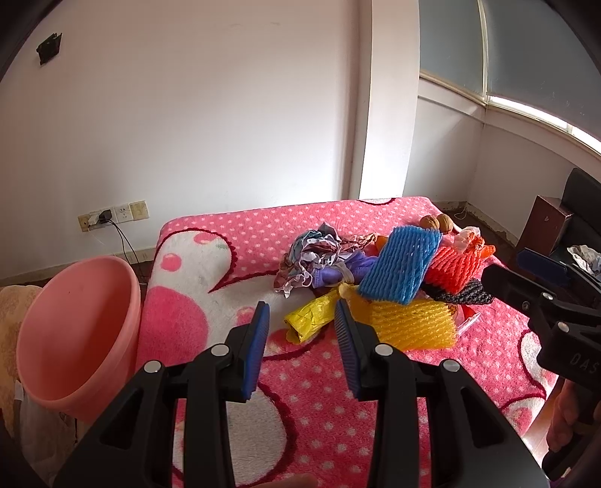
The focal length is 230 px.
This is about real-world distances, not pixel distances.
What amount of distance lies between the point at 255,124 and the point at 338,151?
0.400 metres

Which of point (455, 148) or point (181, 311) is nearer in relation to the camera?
point (181, 311)

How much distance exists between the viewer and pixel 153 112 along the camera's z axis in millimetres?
653

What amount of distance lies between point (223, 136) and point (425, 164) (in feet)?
4.044

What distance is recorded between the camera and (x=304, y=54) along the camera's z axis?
0.700m

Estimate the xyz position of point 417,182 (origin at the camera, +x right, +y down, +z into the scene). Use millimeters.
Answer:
(780, -436, 1367)

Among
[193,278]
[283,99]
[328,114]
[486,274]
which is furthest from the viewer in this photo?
[328,114]

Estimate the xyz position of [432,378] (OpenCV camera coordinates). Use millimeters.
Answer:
(47, 47, 64)

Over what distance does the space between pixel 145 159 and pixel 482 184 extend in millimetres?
2240

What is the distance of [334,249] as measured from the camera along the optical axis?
0.220 m

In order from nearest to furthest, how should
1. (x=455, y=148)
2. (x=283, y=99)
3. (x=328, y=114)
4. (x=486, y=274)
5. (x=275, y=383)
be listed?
(x=486, y=274), (x=275, y=383), (x=283, y=99), (x=328, y=114), (x=455, y=148)

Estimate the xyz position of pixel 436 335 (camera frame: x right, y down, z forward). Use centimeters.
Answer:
(11.2, 7.3, 15.9)

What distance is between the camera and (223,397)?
62 mm

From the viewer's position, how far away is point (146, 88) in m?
0.584

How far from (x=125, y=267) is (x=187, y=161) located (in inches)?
30.19

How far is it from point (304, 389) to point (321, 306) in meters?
0.075

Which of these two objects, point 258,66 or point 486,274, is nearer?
point 486,274

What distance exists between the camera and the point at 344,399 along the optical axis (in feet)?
0.489

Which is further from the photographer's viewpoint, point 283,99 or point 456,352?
point 283,99

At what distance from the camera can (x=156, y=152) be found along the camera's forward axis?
75.4 cm

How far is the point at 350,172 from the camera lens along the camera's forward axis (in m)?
1.079

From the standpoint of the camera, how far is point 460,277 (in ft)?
0.555

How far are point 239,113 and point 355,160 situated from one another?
566mm
